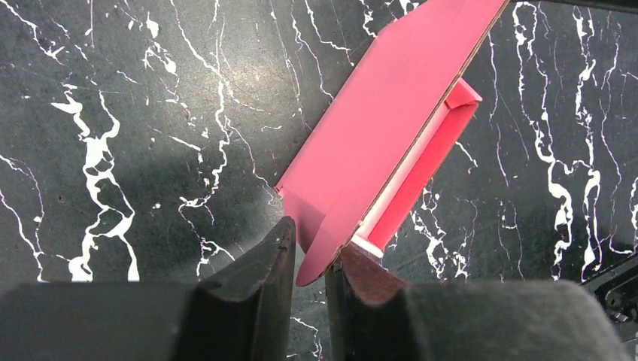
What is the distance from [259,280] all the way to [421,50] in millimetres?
108

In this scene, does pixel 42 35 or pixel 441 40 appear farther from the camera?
pixel 42 35

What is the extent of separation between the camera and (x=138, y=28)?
178mm

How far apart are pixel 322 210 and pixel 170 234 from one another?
119mm

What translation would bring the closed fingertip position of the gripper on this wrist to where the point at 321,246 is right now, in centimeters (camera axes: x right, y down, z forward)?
(0.5, 0.3, -4.1)

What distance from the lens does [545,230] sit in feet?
0.969

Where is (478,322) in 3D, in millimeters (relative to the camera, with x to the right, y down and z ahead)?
(16, 13, 30)

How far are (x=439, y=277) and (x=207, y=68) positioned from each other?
0.767 feet

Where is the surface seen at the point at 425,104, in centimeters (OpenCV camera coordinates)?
(3.5, -2.5, 10.2)

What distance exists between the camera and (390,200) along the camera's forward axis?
22.3 centimetres

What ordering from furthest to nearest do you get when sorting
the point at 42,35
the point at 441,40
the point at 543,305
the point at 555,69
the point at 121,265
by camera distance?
the point at 555,69 → the point at 121,265 → the point at 42,35 → the point at 441,40 → the point at 543,305

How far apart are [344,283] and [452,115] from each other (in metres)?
0.175

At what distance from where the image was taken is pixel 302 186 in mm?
162

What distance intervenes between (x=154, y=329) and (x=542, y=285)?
3.8cm

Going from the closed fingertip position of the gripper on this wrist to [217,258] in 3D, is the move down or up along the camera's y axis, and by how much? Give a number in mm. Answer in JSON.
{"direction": "down", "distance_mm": 31}

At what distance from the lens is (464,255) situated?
271mm

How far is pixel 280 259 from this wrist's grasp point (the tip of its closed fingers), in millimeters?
57

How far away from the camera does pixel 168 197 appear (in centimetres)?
19.6

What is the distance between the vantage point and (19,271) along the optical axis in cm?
17.8

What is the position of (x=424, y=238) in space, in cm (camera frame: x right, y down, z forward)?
(8.8, 4.3, 25.6)

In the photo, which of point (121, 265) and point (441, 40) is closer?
point (441, 40)

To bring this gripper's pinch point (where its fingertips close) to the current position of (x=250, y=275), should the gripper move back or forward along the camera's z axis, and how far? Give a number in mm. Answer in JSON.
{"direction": "back", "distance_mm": 71}

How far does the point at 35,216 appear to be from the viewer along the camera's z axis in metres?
0.177

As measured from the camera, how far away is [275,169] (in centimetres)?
21.3

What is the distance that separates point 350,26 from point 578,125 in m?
0.232

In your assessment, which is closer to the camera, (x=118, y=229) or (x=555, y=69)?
(x=118, y=229)

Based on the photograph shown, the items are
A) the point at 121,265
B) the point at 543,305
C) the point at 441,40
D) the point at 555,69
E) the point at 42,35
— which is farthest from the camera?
the point at 555,69
